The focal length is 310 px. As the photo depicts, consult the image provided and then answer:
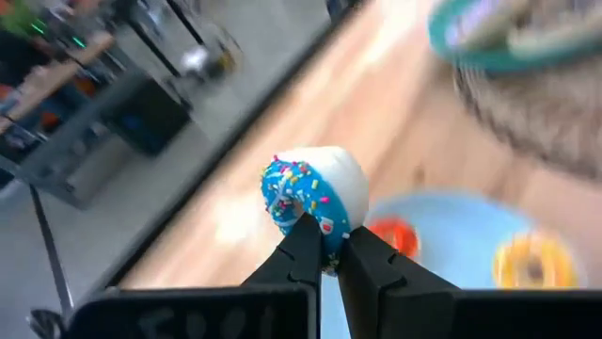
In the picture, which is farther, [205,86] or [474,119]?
[205,86]

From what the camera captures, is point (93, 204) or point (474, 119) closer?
point (474, 119)

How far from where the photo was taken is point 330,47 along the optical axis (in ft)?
1.782

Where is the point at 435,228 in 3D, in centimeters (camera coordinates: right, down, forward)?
(11.2, 4.6, 25.8)

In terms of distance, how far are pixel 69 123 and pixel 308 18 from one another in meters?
2.104

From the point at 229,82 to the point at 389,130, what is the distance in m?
2.493

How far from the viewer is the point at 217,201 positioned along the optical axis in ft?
1.394

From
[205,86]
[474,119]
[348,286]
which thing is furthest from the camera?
[205,86]

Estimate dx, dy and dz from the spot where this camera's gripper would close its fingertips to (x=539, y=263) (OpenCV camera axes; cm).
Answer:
(13.9, 3.7, 8.1)

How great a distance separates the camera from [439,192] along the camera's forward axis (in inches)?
10.41

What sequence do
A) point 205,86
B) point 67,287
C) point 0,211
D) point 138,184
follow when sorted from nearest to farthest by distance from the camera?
point 67,287 < point 138,184 < point 205,86 < point 0,211

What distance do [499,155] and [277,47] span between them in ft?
8.500

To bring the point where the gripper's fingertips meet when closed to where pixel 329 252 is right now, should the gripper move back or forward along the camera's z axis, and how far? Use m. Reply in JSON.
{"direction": "back", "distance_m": 0.020}

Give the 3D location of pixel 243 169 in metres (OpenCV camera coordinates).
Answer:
(-0.087, -0.006, 0.441)

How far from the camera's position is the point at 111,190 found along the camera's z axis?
7.894 feet

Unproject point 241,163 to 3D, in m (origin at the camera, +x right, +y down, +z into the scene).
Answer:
(-0.092, -0.016, 0.452)

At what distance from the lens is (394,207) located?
0.276m

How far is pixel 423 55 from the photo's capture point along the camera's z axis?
1.344ft

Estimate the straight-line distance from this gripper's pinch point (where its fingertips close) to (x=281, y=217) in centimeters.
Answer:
1.8

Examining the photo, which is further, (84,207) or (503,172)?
(84,207)

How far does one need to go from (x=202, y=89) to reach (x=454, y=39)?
2742mm

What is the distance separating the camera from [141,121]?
2286 millimetres

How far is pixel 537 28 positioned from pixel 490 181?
0.155 metres

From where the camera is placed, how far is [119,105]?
2168 mm

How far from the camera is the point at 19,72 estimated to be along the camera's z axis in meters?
2.234

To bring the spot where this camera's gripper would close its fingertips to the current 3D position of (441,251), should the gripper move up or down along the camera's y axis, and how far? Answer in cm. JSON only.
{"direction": "down", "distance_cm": 4.4}

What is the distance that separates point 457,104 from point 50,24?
2.977 meters
